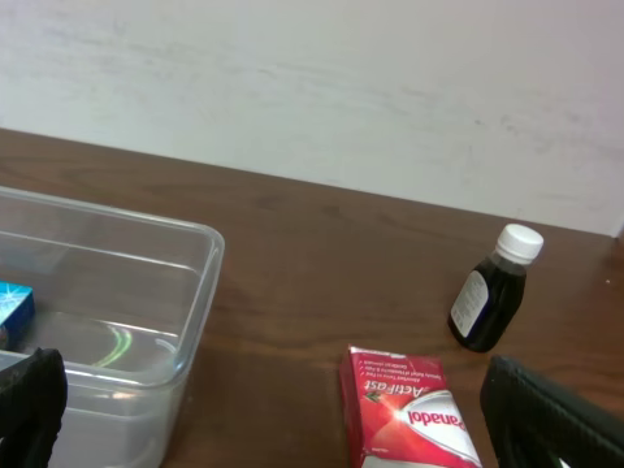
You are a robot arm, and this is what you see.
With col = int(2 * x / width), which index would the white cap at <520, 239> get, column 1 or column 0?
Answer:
column 1
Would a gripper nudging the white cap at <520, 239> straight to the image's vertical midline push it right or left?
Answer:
left
